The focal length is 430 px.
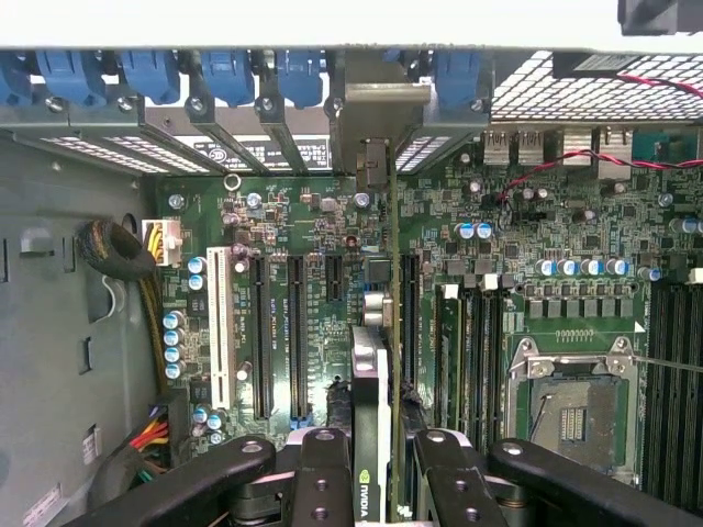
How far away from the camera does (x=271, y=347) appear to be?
24.0cm

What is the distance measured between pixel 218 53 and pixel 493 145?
0.15m

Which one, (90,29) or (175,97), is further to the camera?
(175,97)

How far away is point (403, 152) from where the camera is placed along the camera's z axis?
0.551ft

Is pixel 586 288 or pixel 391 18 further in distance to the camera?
pixel 586 288

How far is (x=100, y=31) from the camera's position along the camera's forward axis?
0.08 metres

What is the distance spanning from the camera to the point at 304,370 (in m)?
0.24

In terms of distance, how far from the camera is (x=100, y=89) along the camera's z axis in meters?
0.12

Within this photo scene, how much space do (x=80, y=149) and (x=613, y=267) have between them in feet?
0.85

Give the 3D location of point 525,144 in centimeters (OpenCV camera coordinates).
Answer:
(8.9, -6.3, 22.0)

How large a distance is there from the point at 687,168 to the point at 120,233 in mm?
299

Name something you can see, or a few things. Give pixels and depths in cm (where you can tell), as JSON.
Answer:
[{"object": "empty processor socket", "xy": [577, 405], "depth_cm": 24.6}, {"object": "motherboard", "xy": [275, 219], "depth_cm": 23.5}, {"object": "gpu", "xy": [372, 379]}]

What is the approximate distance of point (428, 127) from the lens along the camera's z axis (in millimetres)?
131

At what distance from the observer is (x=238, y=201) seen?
234 millimetres

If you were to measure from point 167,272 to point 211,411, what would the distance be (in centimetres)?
8.0

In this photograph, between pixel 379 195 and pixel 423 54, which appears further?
pixel 379 195

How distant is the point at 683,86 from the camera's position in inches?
5.05

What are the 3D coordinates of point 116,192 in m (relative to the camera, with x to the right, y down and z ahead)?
(-0.111, -0.036, 0.204)
